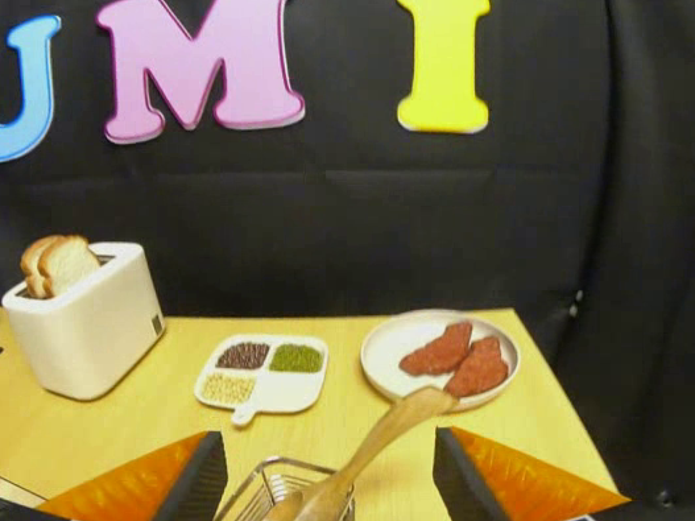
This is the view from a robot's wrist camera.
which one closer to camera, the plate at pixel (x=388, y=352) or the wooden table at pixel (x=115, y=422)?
wooden table
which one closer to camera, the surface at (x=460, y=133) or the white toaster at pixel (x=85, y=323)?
white toaster at pixel (x=85, y=323)
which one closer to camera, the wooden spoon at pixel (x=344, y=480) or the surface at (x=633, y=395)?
wooden spoon at pixel (x=344, y=480)
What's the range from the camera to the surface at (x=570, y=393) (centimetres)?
88.6
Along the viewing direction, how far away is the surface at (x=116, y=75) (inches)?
22.8
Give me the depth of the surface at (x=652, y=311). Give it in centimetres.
68.0
